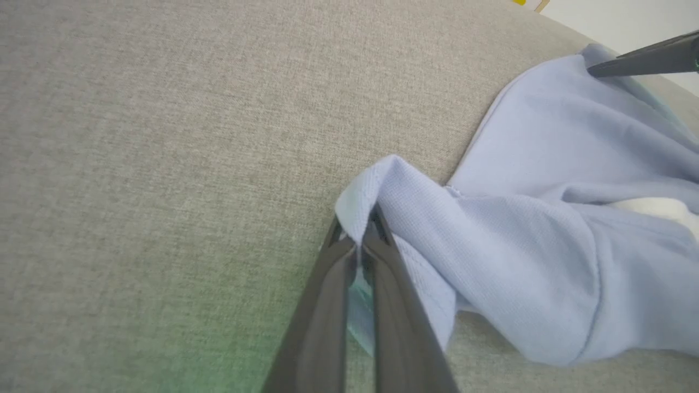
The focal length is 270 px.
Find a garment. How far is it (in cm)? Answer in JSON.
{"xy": [574, 268], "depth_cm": 11.3}
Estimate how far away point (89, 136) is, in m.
0.104
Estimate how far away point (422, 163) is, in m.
0.137
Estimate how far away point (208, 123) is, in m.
0.118
